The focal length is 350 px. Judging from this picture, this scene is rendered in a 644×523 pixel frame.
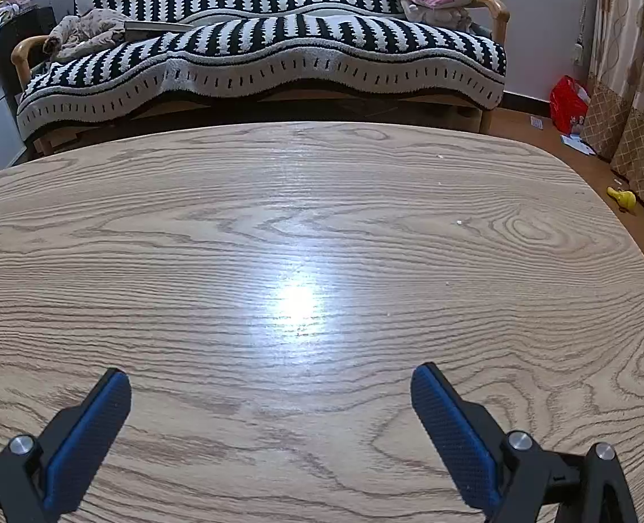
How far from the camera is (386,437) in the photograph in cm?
17.6

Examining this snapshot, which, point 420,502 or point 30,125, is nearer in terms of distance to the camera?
point 420,502

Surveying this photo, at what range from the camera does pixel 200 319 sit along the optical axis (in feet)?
0.736

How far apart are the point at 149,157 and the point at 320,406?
0.352 metres

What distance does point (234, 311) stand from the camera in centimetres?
23.1

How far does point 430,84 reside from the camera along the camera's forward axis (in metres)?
0.912

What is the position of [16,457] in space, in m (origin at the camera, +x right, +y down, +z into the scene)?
(-0.067, 0.044, 0.045)

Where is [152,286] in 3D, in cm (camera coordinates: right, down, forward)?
(-12.8, 1.9, 24.1)

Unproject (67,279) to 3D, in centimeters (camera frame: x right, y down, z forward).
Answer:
(-21.9, 1.4, 24.2)

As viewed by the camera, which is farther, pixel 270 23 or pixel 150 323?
pixel 270 23

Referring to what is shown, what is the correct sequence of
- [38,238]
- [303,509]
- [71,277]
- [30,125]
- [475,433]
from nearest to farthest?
[475,433] → [303,509] → [71,277] → [38,238] → [30,125]

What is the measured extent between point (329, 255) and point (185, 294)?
0.371ft

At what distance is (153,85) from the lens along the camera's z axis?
81.4cm

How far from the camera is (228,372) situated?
200mm

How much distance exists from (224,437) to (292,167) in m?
0.270

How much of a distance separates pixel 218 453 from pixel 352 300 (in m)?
0.134

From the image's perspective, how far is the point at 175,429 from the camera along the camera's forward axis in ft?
0.561

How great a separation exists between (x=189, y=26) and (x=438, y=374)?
1.225 metres

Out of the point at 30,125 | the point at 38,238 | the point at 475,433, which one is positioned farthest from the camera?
the point at 30,125

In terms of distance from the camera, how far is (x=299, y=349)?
0.699 feet

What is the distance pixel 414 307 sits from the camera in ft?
0.782

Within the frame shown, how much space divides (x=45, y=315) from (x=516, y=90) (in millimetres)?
2311
